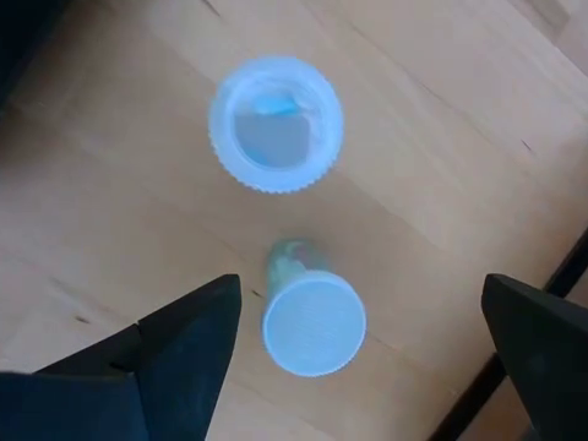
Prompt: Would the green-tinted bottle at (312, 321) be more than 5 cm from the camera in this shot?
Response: Yes

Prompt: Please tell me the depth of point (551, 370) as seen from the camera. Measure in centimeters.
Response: About 6.9 cm from the camera.

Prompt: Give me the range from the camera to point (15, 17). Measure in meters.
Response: Around 0.114 m.

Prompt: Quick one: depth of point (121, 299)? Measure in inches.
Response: 6.2 in from the camera.

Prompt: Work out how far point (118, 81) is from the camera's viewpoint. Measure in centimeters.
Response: 14.5 cm, roughly.

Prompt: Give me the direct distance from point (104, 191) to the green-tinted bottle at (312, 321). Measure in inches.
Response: 3.8 in or so.

